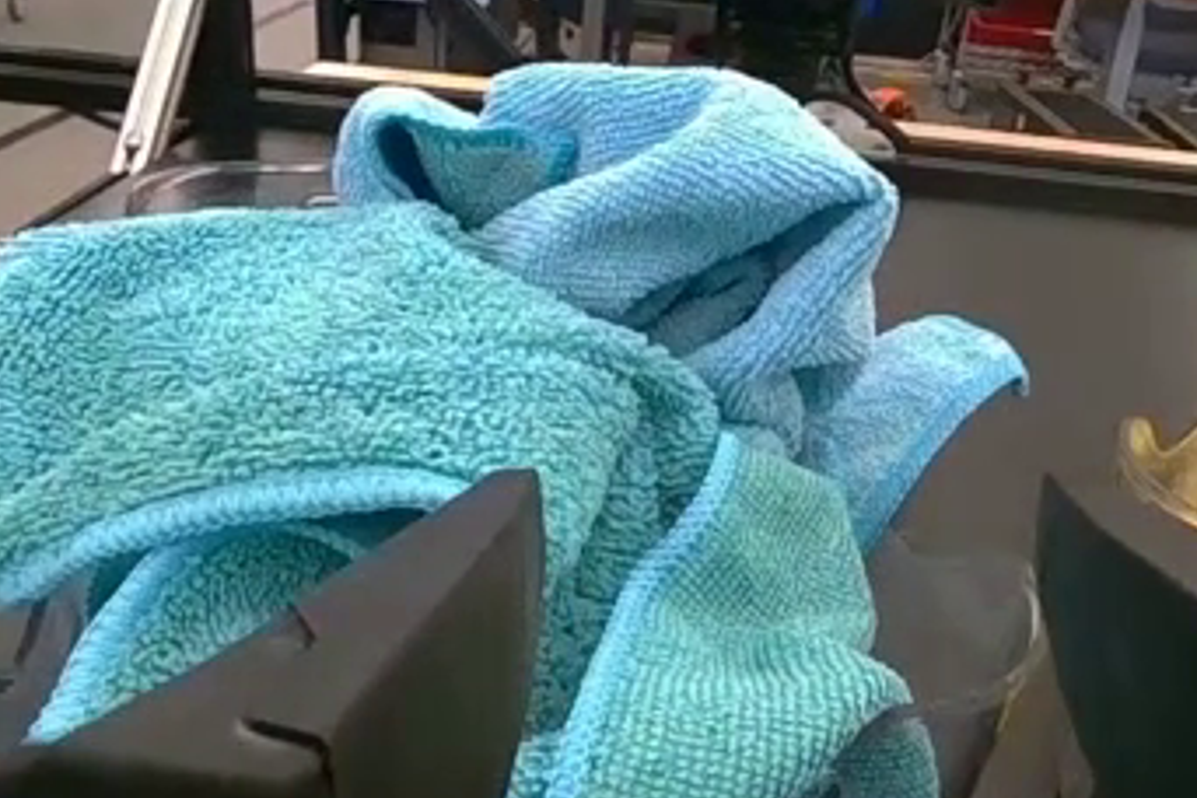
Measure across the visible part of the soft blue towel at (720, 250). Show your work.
True size ≈ 12.7 cm
Edges: (487, 96), (969, 415)
Size in the image = √((969 - 487)² + (415 - 96)²) = 578 px
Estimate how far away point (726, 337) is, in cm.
22.4
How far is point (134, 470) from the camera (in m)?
0.190
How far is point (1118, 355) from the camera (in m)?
0.549
